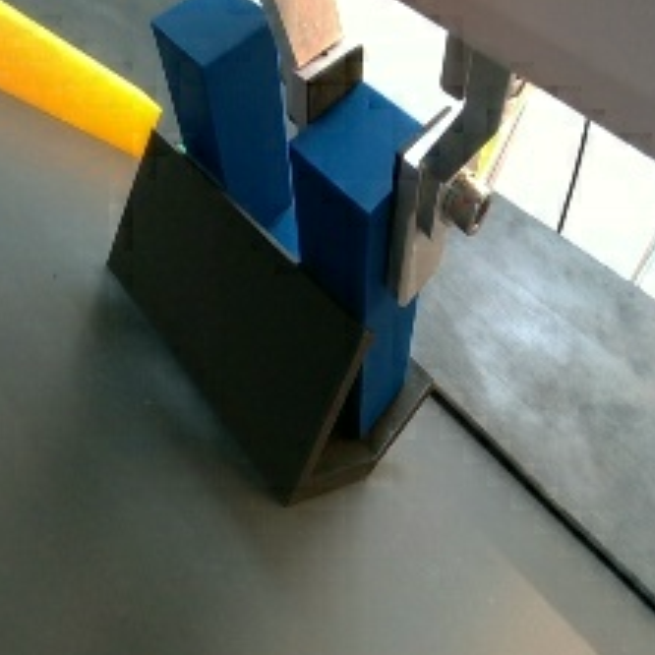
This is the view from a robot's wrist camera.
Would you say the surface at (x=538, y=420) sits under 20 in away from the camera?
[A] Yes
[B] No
[A]
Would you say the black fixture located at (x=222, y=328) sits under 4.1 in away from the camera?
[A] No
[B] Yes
[A]
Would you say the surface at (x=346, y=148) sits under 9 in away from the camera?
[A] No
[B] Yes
[B]
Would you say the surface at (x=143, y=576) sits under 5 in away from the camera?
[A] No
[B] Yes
[B]
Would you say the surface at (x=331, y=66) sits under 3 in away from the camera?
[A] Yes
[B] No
[B]
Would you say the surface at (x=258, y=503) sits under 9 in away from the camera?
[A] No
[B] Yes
[B]
